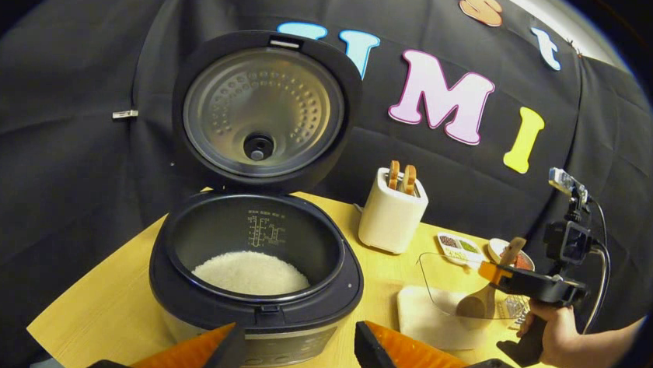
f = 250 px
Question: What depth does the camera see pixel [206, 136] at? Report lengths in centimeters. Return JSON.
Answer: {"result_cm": 29.6}

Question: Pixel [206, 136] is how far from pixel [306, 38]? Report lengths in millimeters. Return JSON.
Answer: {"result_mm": 188}

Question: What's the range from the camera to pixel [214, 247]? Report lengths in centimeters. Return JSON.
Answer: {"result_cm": 32.8}

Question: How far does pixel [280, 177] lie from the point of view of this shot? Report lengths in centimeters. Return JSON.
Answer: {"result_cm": 35.6}

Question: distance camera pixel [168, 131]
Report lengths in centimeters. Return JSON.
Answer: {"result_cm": 75.0}

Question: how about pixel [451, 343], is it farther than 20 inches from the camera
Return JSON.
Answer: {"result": false}

